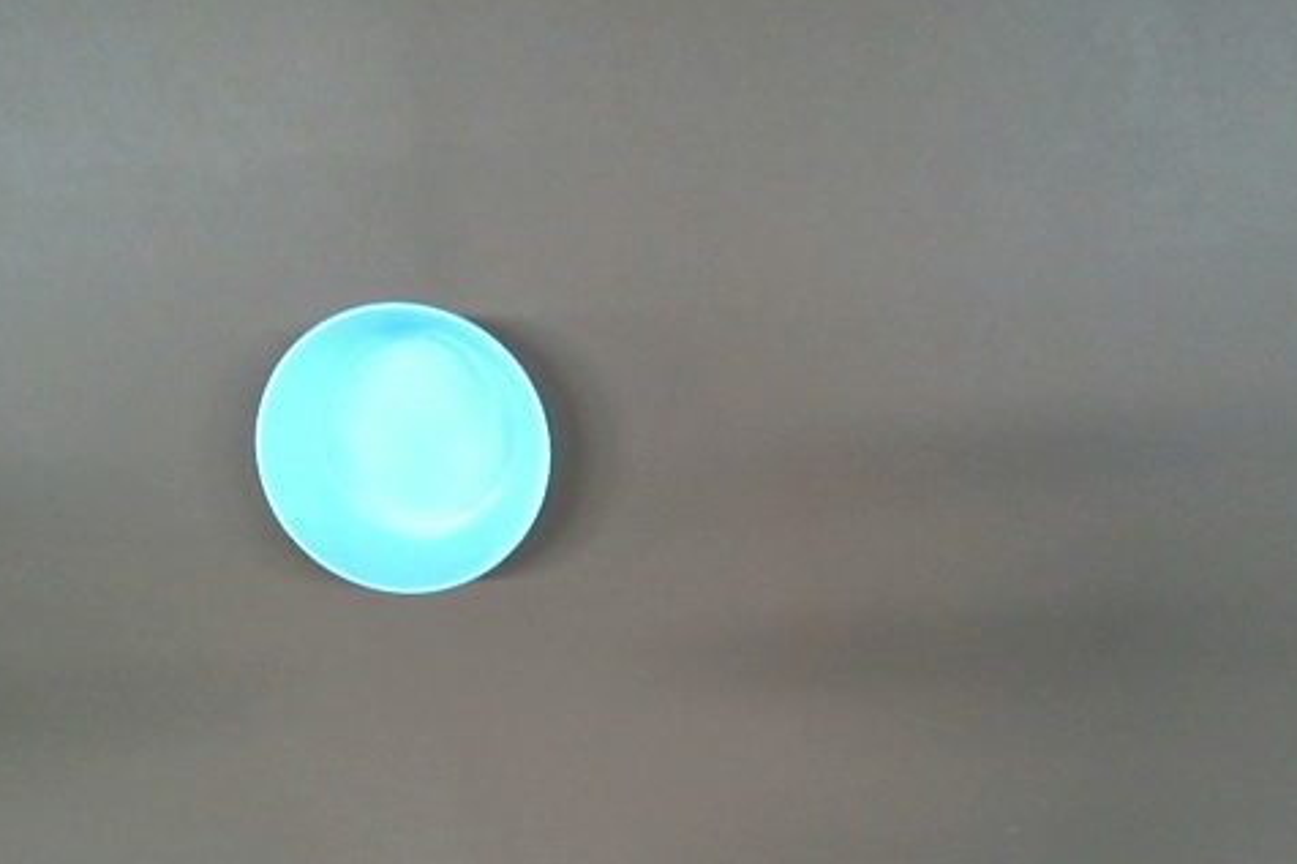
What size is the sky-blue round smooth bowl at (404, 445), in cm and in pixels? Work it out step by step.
Real size: about 12.2 cm
Opposite edges: (257, 448), (549, 448)
Size in the image = 549 - 257 = 292 px
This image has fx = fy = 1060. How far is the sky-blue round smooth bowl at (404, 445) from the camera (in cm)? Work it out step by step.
Depth = focal length * real size / size in the image = 1060 * 12.2 / 292 = 44.3 cm
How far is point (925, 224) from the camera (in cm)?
44.2
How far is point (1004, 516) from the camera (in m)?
0.479
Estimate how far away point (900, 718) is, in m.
0.509
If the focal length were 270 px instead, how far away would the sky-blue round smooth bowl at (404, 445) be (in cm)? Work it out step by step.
Depth = focal length * real size / size in the image = 270 * 12.2 / 292 = 11.3 cm
